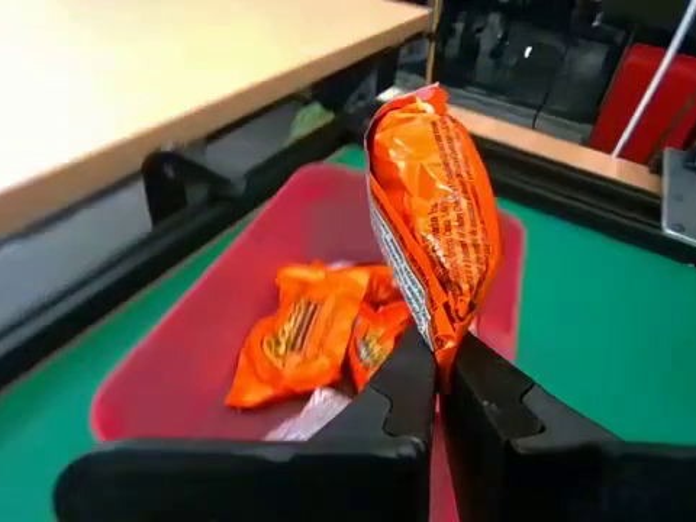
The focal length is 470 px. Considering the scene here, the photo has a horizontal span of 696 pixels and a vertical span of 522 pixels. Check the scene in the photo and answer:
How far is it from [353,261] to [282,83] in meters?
0.305

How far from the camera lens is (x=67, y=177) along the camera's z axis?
0.321 metres

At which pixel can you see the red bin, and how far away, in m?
(203,355), 0.198 m

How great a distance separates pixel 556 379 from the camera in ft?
0.814

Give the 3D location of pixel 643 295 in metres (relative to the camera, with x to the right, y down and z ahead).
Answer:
(0.203, 0.023, 0.309)

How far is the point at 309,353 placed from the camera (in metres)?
0.223

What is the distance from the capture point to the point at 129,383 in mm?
153

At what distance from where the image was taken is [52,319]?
0.752 feet

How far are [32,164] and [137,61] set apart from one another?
214mm

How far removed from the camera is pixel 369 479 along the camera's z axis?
0.035 metres

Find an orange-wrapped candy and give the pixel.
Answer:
[435, 210]

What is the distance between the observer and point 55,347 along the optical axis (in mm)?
233

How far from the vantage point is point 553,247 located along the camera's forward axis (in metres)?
0.344

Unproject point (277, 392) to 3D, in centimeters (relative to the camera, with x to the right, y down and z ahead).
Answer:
(-3.2, 6.0, 21.5)

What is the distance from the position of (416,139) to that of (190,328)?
0.411 feet

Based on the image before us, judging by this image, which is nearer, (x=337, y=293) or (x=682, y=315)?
(x=337, y=293)

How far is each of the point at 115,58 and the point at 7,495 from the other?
0.428 m

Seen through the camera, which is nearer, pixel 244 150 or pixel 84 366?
pixel 84 366
